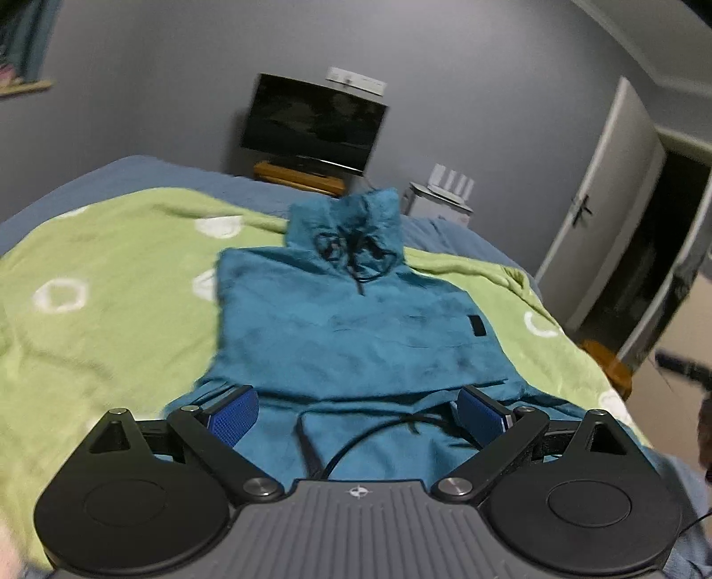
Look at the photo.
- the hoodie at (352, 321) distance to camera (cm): 64.1
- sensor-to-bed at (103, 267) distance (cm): 47.0
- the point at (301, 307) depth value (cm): 61.3
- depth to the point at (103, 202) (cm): 57.9
